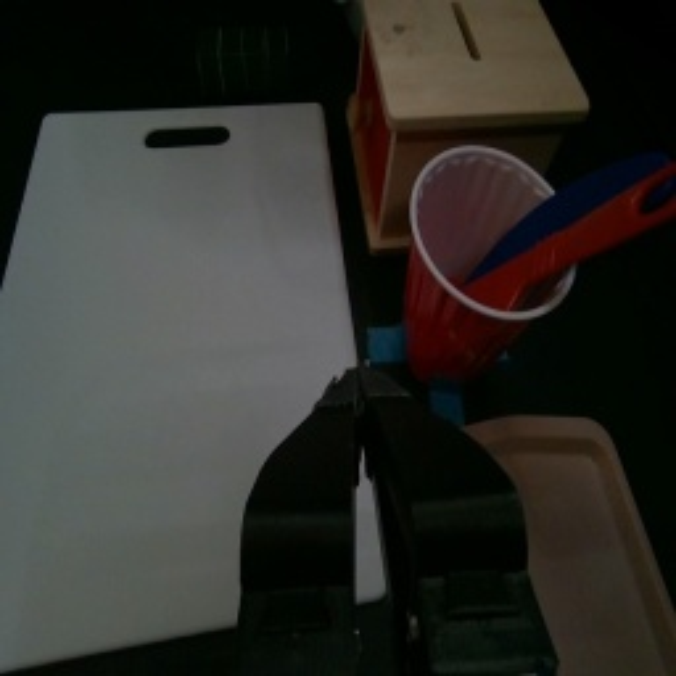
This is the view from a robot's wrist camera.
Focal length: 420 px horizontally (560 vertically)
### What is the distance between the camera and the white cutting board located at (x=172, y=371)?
29.9 cm

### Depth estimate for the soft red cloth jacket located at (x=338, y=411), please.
no soft red cloth jacket in view

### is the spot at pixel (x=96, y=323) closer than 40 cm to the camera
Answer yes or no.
yes

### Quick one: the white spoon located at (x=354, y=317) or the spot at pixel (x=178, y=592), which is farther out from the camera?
not in view

